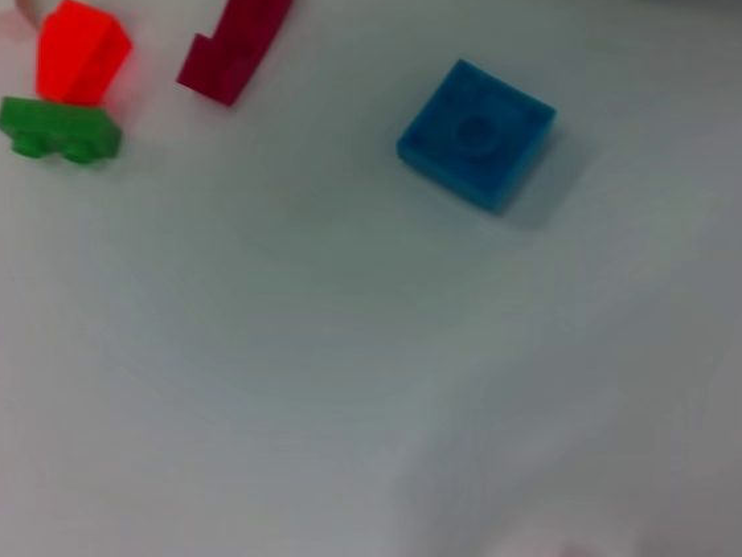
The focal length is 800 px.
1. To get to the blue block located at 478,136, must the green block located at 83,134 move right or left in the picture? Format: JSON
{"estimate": "right"}
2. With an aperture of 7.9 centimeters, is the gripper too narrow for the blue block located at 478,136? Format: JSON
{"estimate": false}
